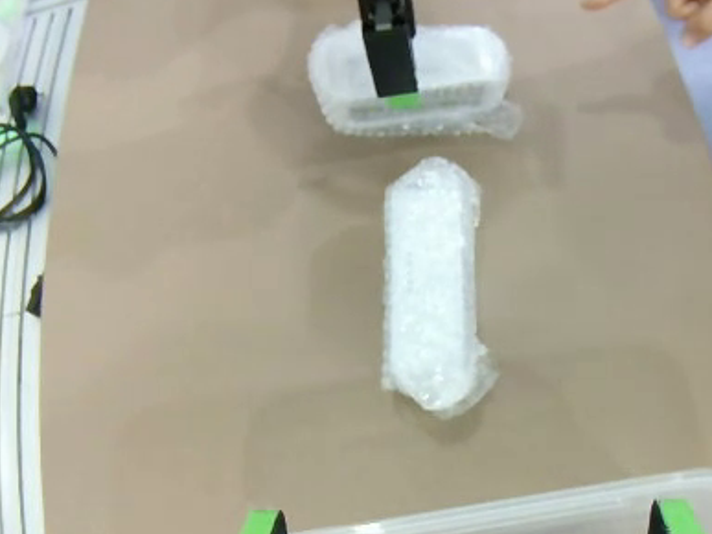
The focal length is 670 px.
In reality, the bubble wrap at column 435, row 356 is 5.8 centimeters wide.
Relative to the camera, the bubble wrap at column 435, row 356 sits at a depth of 41.3 centimeters.
